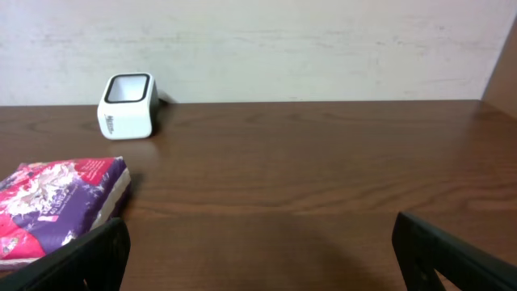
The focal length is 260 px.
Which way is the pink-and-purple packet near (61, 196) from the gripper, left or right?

Left

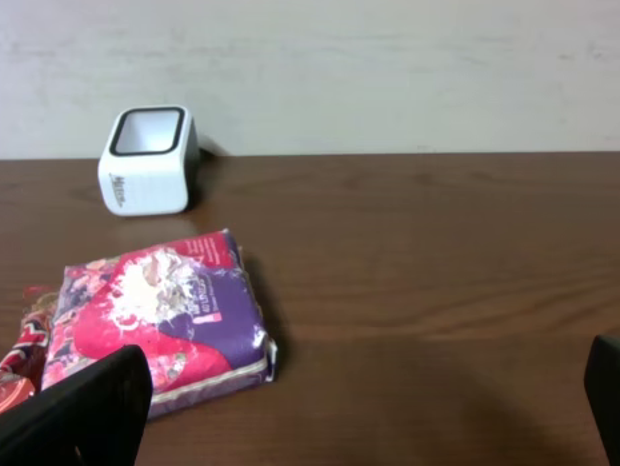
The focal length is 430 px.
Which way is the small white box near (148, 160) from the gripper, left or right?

Left

